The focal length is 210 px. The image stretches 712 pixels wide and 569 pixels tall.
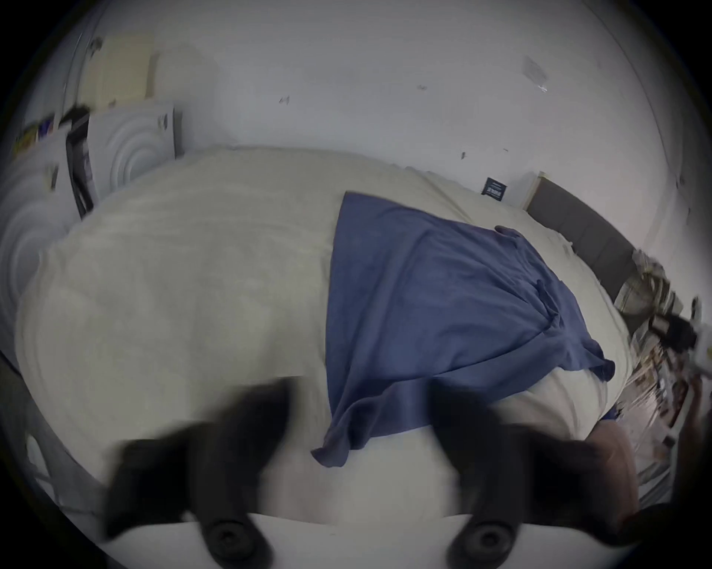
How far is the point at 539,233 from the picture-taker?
0.639 m

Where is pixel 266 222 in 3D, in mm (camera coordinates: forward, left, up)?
(236, 109, 76)

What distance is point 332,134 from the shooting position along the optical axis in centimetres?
87.9

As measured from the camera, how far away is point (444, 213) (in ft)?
1.311

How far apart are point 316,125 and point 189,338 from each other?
1095 mm

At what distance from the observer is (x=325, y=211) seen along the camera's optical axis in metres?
0.282

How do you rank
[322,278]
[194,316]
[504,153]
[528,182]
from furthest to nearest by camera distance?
[528,182]
[504,153]
[322,278]
[194,316]

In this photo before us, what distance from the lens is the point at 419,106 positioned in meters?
0.767

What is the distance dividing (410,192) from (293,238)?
0.318 meters

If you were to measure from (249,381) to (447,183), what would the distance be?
768 millimetres

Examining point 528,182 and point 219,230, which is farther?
point 528,182

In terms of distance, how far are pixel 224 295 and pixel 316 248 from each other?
0.351 ft

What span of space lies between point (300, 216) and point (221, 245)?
107 millimetres

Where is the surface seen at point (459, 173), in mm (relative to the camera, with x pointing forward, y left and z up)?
(1024, -597, 645)

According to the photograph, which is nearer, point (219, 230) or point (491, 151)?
point (219, 230)

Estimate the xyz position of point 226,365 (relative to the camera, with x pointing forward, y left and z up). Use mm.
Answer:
(122, 90, -56)

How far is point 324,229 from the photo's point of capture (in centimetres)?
25.2

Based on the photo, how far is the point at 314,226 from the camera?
0.823 feet

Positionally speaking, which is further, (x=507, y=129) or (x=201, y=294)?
(x=507, y=129)

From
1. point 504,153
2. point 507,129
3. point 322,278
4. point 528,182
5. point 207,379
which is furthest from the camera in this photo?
point 528,182

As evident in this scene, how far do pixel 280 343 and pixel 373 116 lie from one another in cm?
110.6

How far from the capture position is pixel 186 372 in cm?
10.8

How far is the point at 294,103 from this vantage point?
74.5 centimetres
